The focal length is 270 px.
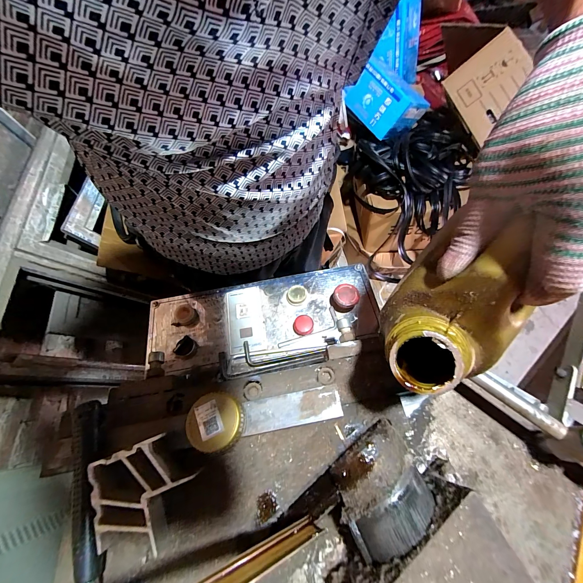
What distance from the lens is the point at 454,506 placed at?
0.646ft

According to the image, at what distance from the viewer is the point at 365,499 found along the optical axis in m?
0.21

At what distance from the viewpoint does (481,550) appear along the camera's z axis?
0.18m

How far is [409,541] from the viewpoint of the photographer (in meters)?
0.19

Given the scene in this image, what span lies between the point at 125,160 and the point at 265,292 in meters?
0.26

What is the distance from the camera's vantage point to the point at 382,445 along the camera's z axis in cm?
22.3

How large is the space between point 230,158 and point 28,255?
86.8 centimetres

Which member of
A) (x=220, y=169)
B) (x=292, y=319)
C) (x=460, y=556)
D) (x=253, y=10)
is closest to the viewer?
(x=253, y=10)

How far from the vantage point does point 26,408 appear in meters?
0.91

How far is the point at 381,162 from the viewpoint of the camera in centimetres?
101.6

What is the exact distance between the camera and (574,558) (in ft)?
0.80

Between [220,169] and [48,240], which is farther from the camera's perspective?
[48,240]

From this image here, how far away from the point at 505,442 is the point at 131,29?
1.509 ft

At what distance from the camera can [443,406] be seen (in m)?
0.31

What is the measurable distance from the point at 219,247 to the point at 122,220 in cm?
75.3

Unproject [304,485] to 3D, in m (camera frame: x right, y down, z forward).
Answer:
(0.012, 0.174, 0.242)

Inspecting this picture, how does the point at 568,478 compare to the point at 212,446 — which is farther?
the point at 568,478

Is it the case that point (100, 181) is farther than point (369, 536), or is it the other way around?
point (100, 181)

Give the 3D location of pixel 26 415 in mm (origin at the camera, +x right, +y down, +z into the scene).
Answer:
(-879, 413, 897)

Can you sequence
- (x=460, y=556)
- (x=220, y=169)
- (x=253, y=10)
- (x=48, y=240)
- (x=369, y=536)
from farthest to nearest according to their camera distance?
1. (x=48, y=240)
2. (x=220, y=169)
3. (x=369, y=536)
4. (x=460, y=556)
5. (x=253, y=10)

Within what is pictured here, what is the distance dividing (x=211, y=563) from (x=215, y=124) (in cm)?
35.1

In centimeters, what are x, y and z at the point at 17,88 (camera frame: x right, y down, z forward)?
(-14.9, -11.1, 14.7)

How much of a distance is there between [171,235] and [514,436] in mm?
476
